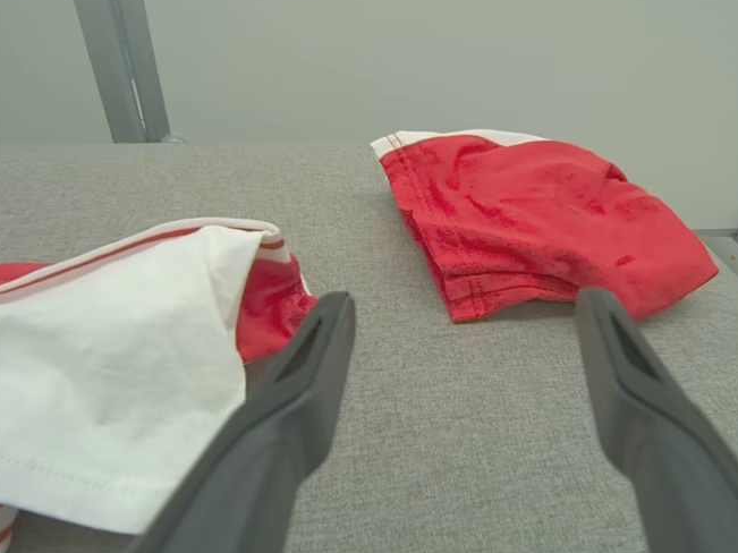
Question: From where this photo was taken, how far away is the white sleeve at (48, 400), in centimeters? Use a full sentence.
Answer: The scene depth at the white sleeve at (48, 400) is 19.2 cm.

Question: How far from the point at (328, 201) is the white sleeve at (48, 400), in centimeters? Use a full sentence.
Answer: The vector from the white sleeve at (48, 400) to the point at (328, 201) has a length of 22.0 cm.

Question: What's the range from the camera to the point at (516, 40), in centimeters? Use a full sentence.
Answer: Judging by eye, the point at (516, 40) is 69.9 cm from the camera.

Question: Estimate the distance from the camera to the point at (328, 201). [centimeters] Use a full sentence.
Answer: The z-distance from the camera to the point at (328, 201) is 37.8 cm.

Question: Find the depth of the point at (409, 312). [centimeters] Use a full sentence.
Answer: The distance from the camera to the point at (409, 312) is 29.3 cm.

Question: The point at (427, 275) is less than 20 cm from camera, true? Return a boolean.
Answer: false

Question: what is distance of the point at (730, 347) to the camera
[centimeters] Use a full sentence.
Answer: The point at (730, 347) sits 28.3 cm from the camera.

